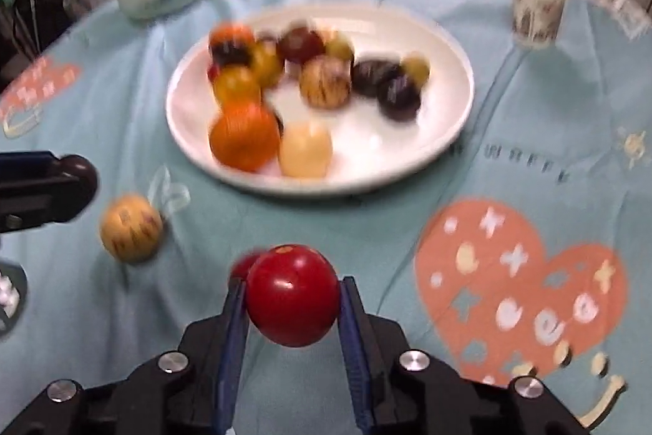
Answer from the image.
Q1. A helper must lay a rope straight from the camera to one object. Which requires the longest rope, the dark wrinkled fruit at (370, 73) or the red fruit at (291, 293)?
A1. The dark wrinkled fruit

Q2. If a background remover erased everything farther away than the nearer of the dark wrinkled fruit at (370, 73) and the red fruit at (291, 293), would the dark wrinkled fruit at (370, 73) survive?
A2. No

